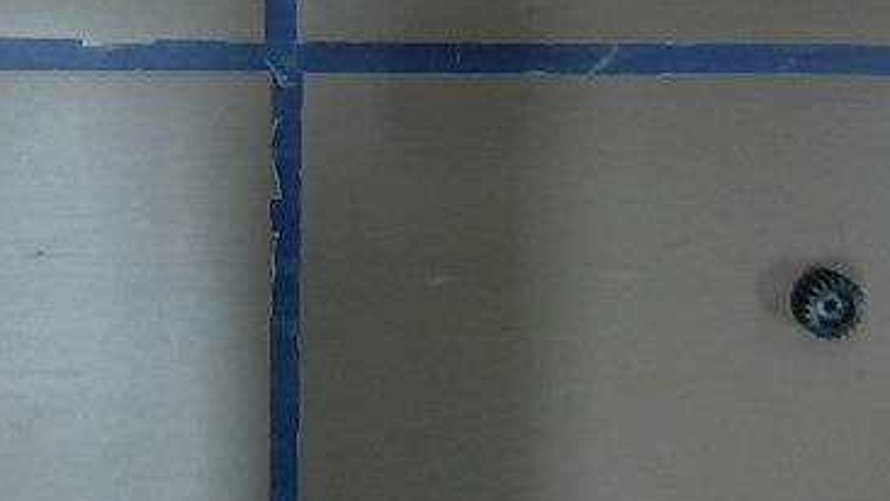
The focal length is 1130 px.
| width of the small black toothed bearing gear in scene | 2.4 cm. |
